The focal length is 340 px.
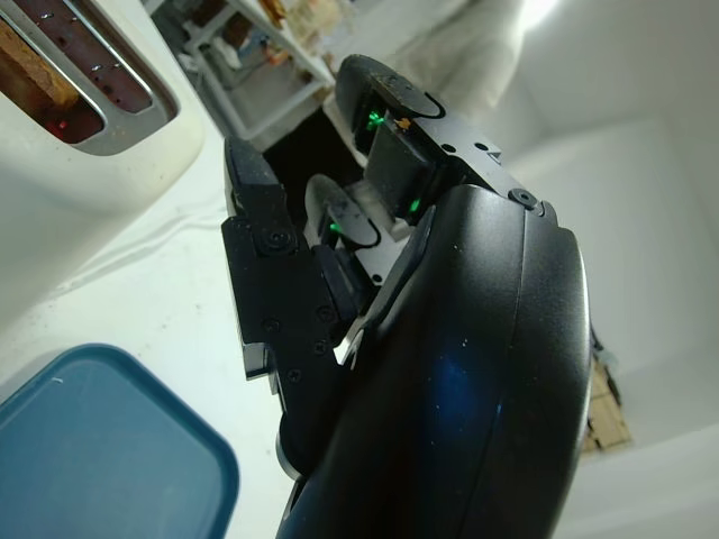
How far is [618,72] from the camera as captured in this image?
246.4cm

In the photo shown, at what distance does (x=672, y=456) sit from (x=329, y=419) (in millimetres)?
4069

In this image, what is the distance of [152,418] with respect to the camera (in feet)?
0.802

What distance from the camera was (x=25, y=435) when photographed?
0.581 ft

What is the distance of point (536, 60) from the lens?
8.684ft

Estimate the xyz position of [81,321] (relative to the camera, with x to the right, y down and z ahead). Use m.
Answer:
(-0.188, 0.041, 0.236)

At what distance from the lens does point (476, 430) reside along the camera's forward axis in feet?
0.176

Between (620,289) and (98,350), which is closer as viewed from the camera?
(98,350)

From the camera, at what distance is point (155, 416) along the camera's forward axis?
9.73 inches

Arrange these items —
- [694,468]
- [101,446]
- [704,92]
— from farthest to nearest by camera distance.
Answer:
[694,468], [704,92], [101,446]

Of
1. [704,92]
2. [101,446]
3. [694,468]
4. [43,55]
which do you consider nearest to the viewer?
[43,55]

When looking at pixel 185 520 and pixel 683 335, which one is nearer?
pixel 185 520

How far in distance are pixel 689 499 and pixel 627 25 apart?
3716 mm

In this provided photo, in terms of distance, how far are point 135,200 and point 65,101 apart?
39 millimetres

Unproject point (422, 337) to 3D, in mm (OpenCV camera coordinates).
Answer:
(14, 13, 60)

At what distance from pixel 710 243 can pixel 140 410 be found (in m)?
3.663

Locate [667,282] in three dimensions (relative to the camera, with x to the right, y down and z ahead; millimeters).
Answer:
(2553, 148, 2641)

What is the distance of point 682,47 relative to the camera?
2241 millimetres

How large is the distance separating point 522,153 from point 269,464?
3158mm

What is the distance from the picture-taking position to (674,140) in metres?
2.430

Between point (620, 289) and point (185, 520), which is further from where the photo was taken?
point (620, 289)

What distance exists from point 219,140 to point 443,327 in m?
0.565

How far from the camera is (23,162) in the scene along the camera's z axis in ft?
0.287
